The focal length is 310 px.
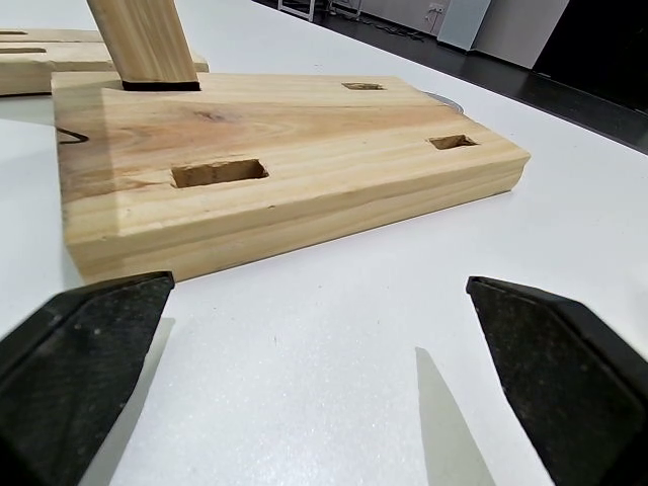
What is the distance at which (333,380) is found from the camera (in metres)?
0.100

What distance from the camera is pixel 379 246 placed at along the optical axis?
0.147 m

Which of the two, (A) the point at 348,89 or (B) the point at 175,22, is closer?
(B) the point at 175,22

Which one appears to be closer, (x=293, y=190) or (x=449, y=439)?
(x=449, y=439)

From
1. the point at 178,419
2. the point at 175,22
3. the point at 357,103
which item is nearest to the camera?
the point at 178,419

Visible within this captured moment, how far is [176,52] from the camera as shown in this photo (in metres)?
0.154

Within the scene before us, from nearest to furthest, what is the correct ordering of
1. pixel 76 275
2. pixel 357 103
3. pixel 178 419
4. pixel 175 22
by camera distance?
pixel 178 419 < pixel 76 275 < pixel 175 22 < pixel 357 103

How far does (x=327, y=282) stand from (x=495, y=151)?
0.144 metres

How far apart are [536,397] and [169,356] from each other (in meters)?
0.099

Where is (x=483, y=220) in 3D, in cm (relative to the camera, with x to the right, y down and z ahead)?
(9.5, -2.4, 18.1)

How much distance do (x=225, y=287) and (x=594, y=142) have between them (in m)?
0.416

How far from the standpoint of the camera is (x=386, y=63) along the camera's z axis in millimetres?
387

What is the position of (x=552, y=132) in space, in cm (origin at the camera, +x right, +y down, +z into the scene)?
(24.1, -13.5, 32.2)

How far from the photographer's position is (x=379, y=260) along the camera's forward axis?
14.0 centimetres

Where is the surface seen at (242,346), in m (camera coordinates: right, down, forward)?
(-0.027, 0.029, 0.102)

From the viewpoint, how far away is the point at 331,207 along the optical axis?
0.131 meters

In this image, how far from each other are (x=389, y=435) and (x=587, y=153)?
1.155ft

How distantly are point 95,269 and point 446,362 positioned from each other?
12.1cm

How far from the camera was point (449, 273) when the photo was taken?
143mm

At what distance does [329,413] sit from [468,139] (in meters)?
0.187

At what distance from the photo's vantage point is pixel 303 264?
0.131 m

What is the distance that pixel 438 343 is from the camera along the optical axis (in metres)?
0.117

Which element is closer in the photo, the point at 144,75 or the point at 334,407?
the point at 334,407
